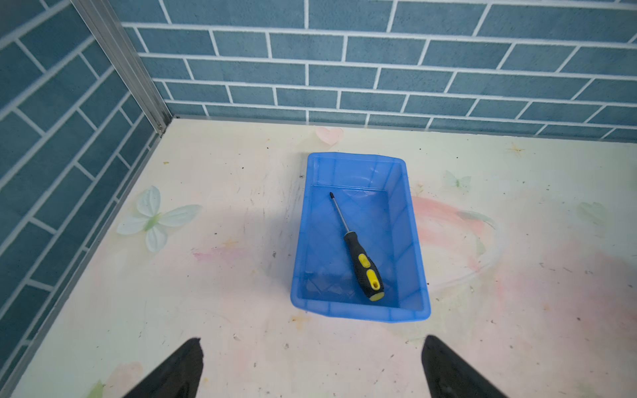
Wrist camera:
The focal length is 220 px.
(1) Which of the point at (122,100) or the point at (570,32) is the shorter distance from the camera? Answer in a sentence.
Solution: Of the two, the point at (122,100) and the point at (570,32), the one nearest the camera is the point at (570,32).
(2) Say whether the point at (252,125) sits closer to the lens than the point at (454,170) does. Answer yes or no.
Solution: No
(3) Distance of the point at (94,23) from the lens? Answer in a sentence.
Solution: Looking through the camera, the point at (94,23) is about 351mm away.
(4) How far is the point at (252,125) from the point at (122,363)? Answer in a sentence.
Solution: The Euclidean distance from the point at (252,125) to the point at (122,363) measures 378mm.
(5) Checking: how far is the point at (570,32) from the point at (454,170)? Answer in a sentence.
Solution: Going straight from the point at (570,32) to the point at (454,170) covers 235mm.
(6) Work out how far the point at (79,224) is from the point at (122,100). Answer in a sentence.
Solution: The actual distance between the point at (79,224) and the point at (122,100) is close to 223mm.
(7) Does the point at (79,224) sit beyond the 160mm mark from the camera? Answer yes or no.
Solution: Yes
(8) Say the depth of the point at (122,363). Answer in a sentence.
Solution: In camera coordinates, the point at (122,363) has a depth of 242mm.
